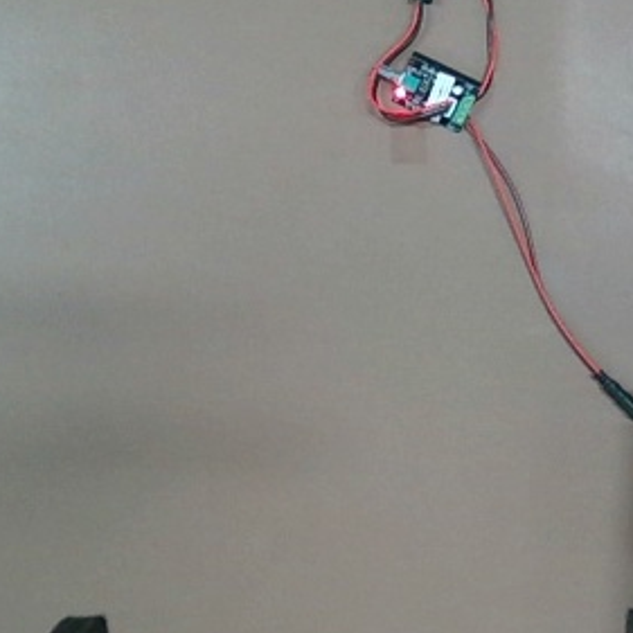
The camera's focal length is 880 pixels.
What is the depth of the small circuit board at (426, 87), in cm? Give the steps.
Actual size ≈ 4.8 cm
Endpoints: (402, 75), (469, 108)
Size in the image = √((469 - 402)² + (108 - 75)²) = 75 px
Distance = focal length × actual size / size in the image = 880 × 4.8 / 75 = 56.3 cm
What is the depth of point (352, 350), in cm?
59.1
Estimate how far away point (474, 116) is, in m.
0.572
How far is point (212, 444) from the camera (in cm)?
59.6
